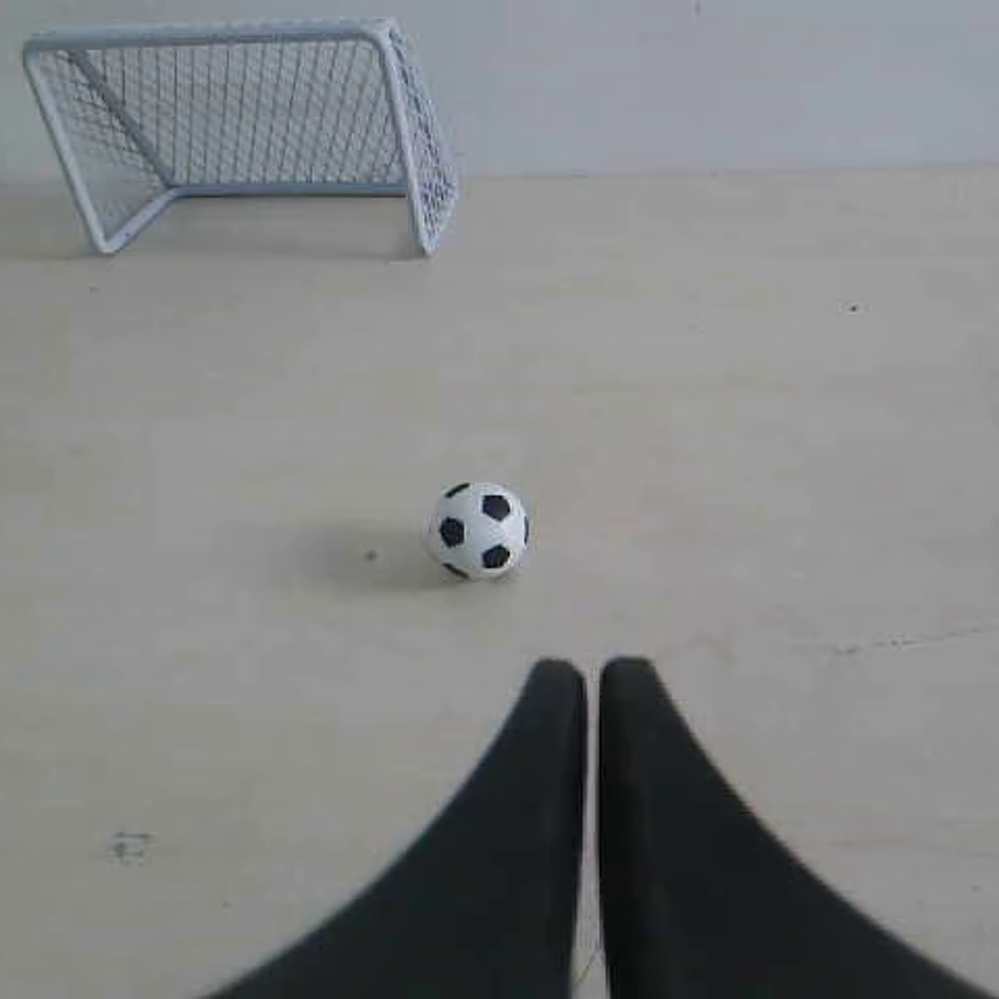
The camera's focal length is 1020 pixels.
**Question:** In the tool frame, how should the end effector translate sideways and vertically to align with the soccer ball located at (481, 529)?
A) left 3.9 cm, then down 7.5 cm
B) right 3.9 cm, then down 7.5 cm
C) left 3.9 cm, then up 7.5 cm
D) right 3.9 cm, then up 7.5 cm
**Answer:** A) left 3.9 cm, then down 7.5 cm

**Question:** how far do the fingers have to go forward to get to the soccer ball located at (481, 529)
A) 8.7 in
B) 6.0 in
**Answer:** A) 8.7 in

